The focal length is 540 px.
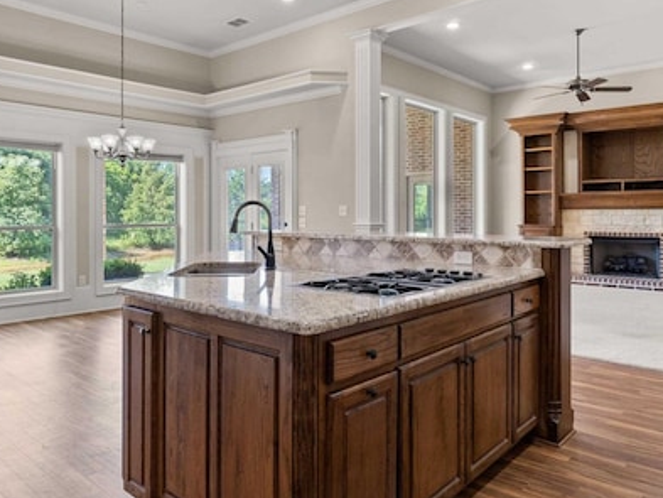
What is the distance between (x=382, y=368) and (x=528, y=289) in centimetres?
129

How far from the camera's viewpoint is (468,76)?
8.63 metres

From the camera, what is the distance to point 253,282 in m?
2.55

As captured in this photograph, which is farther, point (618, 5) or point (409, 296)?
point (618, 5)

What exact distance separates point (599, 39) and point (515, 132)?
262 centimetres

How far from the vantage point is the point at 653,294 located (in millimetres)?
7610

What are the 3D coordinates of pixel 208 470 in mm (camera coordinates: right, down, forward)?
(-431, 774, 2000)

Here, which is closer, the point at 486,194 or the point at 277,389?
the point at 277,389

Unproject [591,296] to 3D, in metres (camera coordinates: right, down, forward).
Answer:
(3.67, 0.65, 7.51)

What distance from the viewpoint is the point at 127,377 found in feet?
7.77

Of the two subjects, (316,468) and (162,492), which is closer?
(316,468)

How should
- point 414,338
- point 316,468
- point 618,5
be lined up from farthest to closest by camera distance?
point 618,5 > point 414,338 > point 316,468

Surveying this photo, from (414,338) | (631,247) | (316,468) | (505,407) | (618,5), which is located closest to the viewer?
(316,468)

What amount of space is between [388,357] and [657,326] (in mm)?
4908

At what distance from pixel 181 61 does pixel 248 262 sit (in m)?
5.06

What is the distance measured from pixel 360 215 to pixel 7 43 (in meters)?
4.31

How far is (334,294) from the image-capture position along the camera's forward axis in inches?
83.7

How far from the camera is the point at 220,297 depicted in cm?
204

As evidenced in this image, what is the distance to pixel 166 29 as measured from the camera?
6.75 metres

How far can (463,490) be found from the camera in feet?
8.20

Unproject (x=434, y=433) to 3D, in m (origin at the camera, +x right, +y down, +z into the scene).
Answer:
(0.41, 0.71, 2.16)

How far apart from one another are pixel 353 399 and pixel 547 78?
852 cm

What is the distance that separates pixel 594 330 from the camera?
18.1 ft
